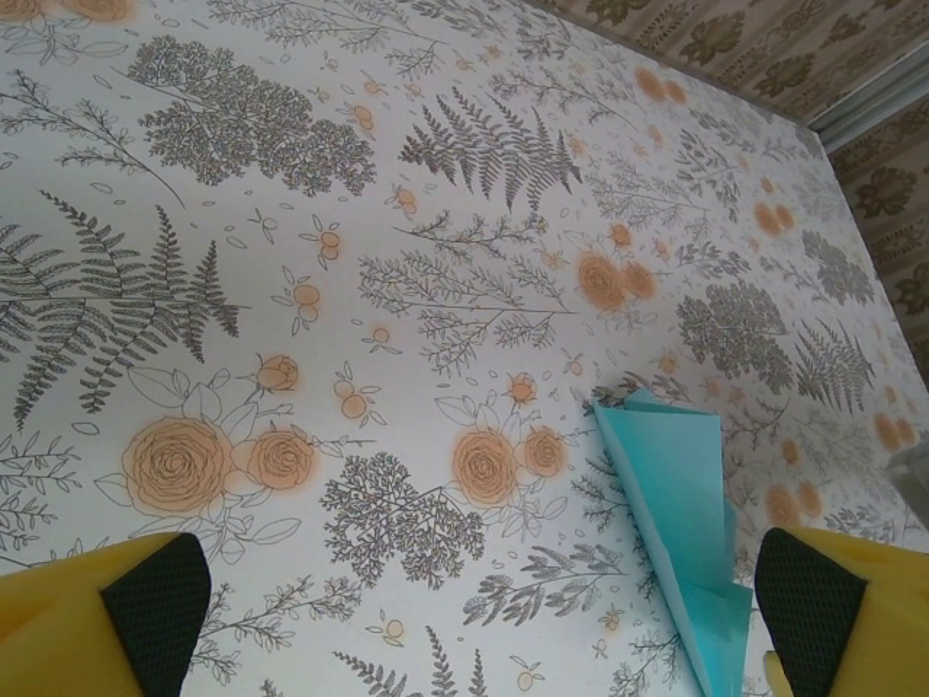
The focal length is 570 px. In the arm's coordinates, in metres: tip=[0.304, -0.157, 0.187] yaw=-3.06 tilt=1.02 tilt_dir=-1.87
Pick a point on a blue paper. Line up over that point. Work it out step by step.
Blue paper: pixel (665, 449)
Where the gripper would land: (259, 598)
Offset right in the image ≈ 0.198 m
Offset up in the image ≈ 0.078 m
Image right, in the arm's axes = (cos(yaw), sin(yaw)) = (cos(-3.06), sin(-3.06)) = (-0.997, -0.082)
Image up, in the arm's axes = (-sin(yaw), cos(yaw)) = (0.082, -0.997)
Move = offset right × image right + offset up × image up = 0.198 × (-0.997, -0.082) + 0.078 × (0.082, -0.997) = (-0.191, -0.094) m
Goal = tip + move = (0.304, -0.157) + (-0.191, -0.094) = (0.113, -0.251) m
Distance to move = √((-0.191)² + (-0.094)²) = 0.213 m
Already lined up (within 0.02 m)? 0.213 ≥ 0.02, so no
